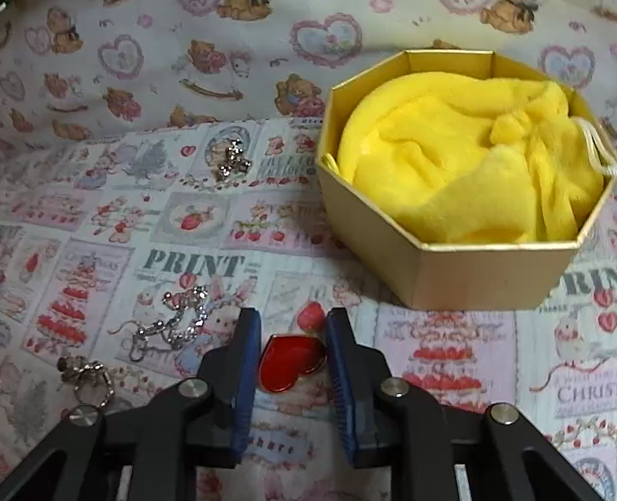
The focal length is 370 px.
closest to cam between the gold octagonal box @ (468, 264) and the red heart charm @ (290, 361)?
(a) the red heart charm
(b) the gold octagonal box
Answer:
(b)
